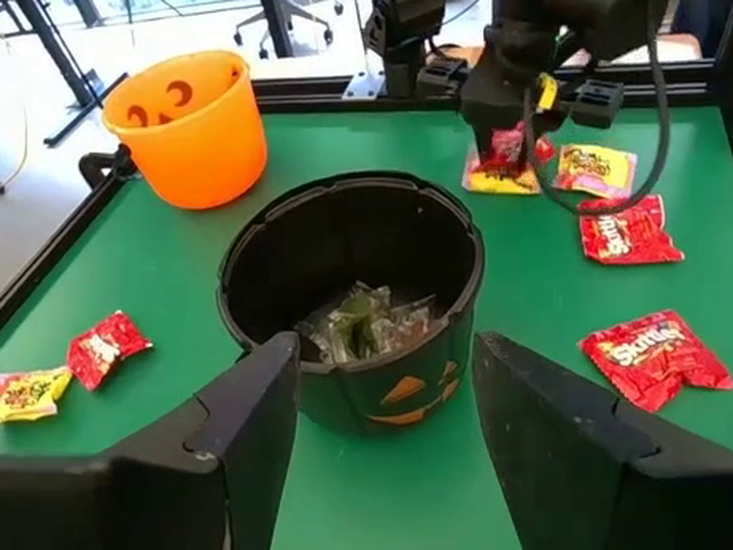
[request] Turning the image 90 degrees counterclockwise, in which half would the yellow candy packet @ (26, 391) land, top or bottom?
[reply] Bottom
[request] Cropping away the half of the image without the yellow candy packet @ (26, 391), which half would be kept, right or left?
[reply] Left
[request] If the red packet @ (112, 342) were nudged toward the picture's centre line, which way would it travel, left or right?
[reply] Right
